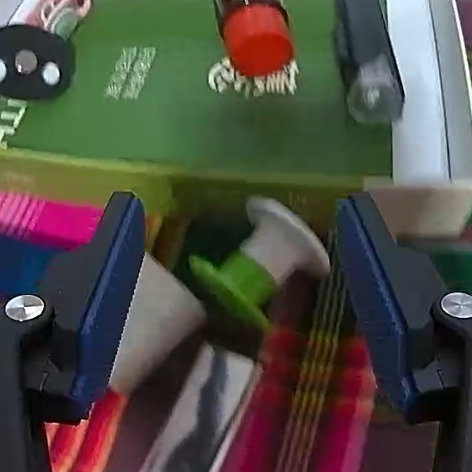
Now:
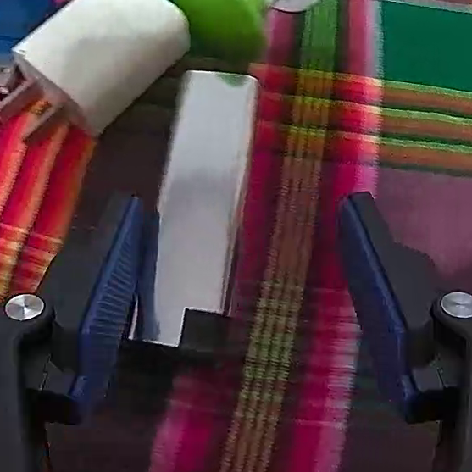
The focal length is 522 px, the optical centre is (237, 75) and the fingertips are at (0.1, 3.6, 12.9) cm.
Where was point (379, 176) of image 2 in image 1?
[368, 438]
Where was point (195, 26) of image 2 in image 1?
[210, 308]
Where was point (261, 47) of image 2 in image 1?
[269, 328]
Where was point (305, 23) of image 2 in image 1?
[318, 290]
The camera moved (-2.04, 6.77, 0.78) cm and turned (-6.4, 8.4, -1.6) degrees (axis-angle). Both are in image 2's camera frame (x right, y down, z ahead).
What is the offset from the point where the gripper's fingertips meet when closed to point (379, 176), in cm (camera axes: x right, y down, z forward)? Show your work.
Same point in image 1: (368, 438)
Lens distortion: too large to triangulate
Estimated depth ≈ 13.3 cm
Right of the camera ≈ 3.7 cm
Down from the camera ≈ 2.7 cm
From the fingertips = (right, down, depth) - fingertips = (3.7, 2.7, 13.3) - (0.1, 3.6, 12.9) = (3.6, -0.9, 0.4) cm
Between the fingers? maybe
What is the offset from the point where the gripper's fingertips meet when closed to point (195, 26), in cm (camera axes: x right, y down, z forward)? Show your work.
Same point in image 1: (210, 308)
Lens distortion: too large to triangulate
Estimated depth ≈ 14.5 cm
Right of the camera = (x - centre x) * depth / focal length = (195 - 237) * 14.5 / 522 = -1.2 cm
Down from the camera = (y - centre y) * depth / focal length = (26 - 75) * 14.5 / 522 = -1.4 cm
From the fingertips = (right, down, depth) - fingertips = (-1.2, -1.4, 14.5) - (0.1, 3.6, 12.9) = (-1.3, -5.0, 1.6) cm
Between the fingers? no
